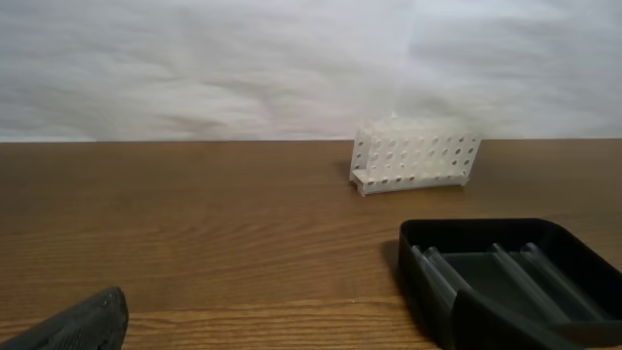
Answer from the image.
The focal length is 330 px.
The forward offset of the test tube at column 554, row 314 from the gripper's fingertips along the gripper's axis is 154 millimeters.
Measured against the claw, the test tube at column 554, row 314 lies right.
